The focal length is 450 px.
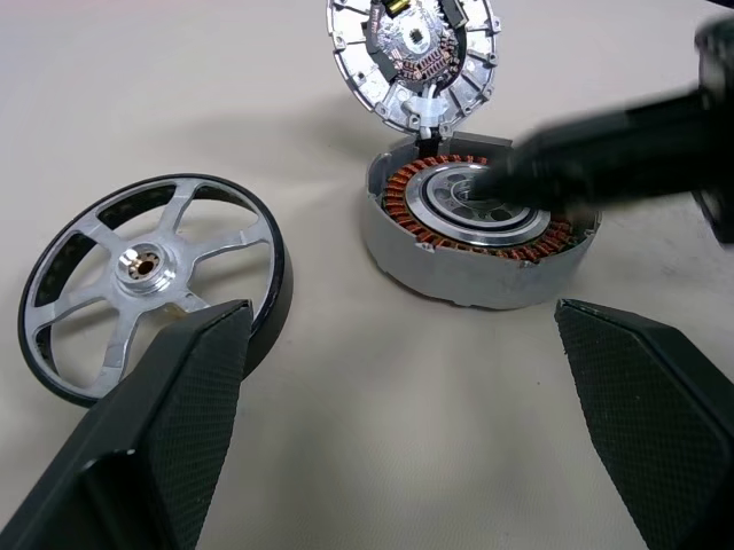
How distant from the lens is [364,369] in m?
0.15

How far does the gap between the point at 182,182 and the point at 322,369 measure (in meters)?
0.09

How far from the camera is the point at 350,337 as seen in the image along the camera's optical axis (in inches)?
6.25

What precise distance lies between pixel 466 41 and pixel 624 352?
189mm

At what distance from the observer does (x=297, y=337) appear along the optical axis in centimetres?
15.7

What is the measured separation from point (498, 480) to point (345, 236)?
0.370 feet

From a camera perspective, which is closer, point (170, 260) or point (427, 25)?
point (170, 260)

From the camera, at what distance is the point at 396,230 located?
160mm

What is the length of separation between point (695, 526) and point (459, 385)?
0.282 ft

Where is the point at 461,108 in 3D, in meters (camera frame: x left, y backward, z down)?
(-0.044, -0.216, -0.082)

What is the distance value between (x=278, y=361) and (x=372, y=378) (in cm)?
3.1

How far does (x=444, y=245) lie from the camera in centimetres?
15.8

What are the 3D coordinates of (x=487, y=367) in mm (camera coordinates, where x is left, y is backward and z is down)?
(-40, -152, 30)

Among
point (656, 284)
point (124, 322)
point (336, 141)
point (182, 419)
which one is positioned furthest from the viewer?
point (336, 141)

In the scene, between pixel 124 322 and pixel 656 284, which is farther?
pixel 656 284

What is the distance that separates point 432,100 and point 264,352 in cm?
13.8

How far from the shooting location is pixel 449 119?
21.4 cm

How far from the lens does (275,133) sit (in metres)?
0.25

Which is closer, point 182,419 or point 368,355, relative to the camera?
point 182,419

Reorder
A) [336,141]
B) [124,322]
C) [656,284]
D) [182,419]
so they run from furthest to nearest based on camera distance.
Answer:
[336,141] > [656,284] > [124,322] > [182,419]

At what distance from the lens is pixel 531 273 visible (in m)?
0.15

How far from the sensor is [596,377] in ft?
0.29

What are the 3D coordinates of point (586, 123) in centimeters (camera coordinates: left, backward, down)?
(-6.7, -13.8, -4.8)
